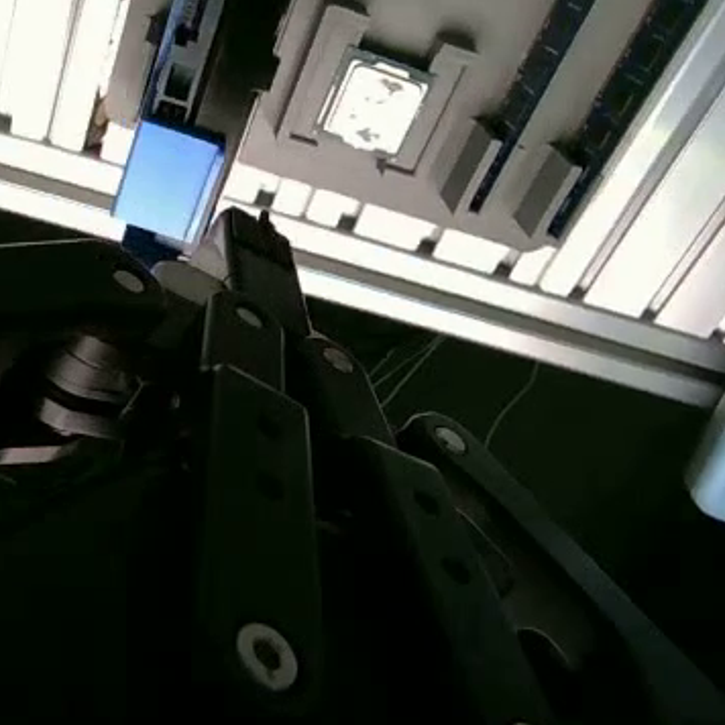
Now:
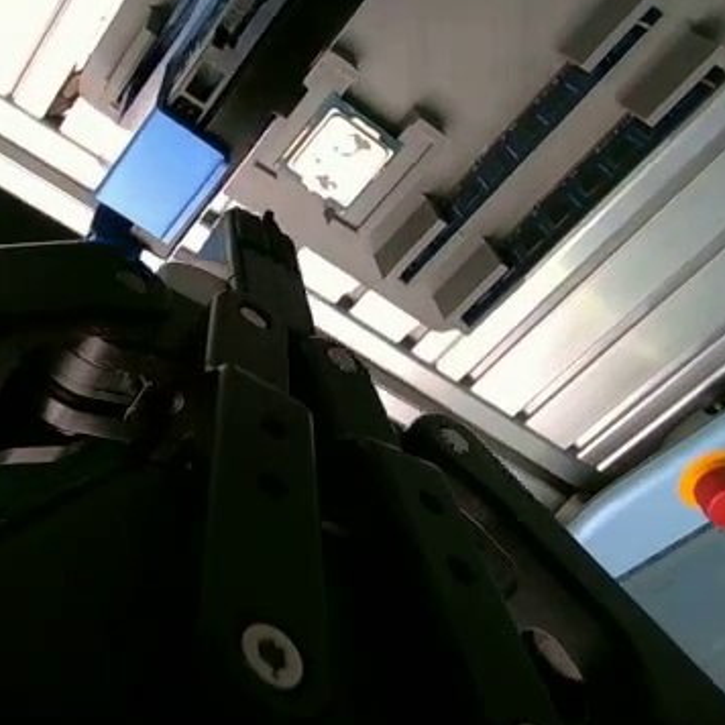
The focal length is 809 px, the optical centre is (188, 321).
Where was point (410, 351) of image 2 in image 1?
[507, 278]
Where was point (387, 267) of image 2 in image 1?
[454, 202]
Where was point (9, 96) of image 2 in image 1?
[45, 139]
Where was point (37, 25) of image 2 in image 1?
[52, 66]
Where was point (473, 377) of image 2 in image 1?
[583, 288]
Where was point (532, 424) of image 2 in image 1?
[662, 320]
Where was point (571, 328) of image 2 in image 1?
[676, 211]
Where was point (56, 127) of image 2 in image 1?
[96, 155]
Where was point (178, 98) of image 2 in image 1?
[161, 104]
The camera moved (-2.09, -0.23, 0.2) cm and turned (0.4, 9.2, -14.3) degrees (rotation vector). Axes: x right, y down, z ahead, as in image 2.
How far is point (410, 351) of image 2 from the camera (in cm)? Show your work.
Same point in image 1: (507, 278)
Lens distortion: small
Without the rotation = (507, 278) rotated by (-0.4, -9.2, 14.3) degrees = (366, 346)
Disparity in x = 366 − 410 = -44 px
Pixels from centre = 366 − 188 = 178 px
Depth = (focal length × move right − pixels from centre × move ahead) / disparity = (809 × (-2.09) − 178 × 0.2) / (-44) = (-1690.81 − 35.6) / (-44) = -1726.41 / (-44) = 39.2 cm
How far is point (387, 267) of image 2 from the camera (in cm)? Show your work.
Same point in image 1: (454, 202)
Lens distortion: small
Without the rotation = (454, 202) rotated by (-0.4, -9.2, 14.3) degrees = (337, 263)
Disparity in x = 337 − 387 = -50 px
Pixels from centre = 337 − 188 = 149 px
Depth = (focal length × move right − pixels from centre × move ahead) / disparity = (809 × (-2.09) − 149 × 0.2) / (-50) = (-1690.81 − 29.8) / (-50) = -1720.61 / (-50) = 34.4 cm
